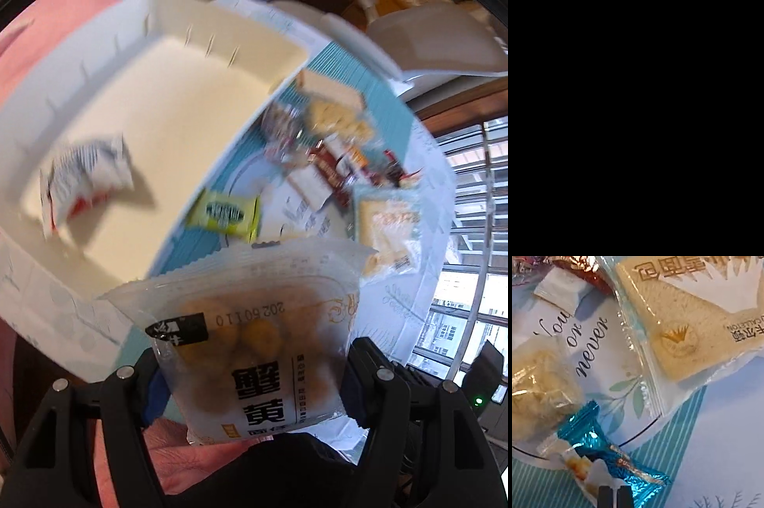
Report the depth value at the white sachet located at (561, 288).
A. 22.7 cm B. 11.5 cm
A
Does the pale rice-crisp bag located at (525, 389) fall at a range of less than 40 cm from the camera?
A. Yes B. No
A
In this picture, how far from the camera is the large sliced-bread bag located at (704, 302)?
A. 17.9 cm B. 30.6 cm
A
30 cm — is the spot at pixel (609, 377) closer than that to the camera?
A. Yes B. No
A
closer one? the spot at pixel (656, 479) / the spot at pixel (602, 411)
A. the spot at pixel (602, 411) B. the spot at pixel (656, 479)
B
depth from camera for the blue foil snack packet located at (607, 454)
A. 17.7 cm B. 2.1 cm C. 4.3 cm D. 8.7 cm
A
Looking at this photo, what's the depth of the spot at pixel (727, 344)?
A. 26.3 cm B. 17.2 cm
B
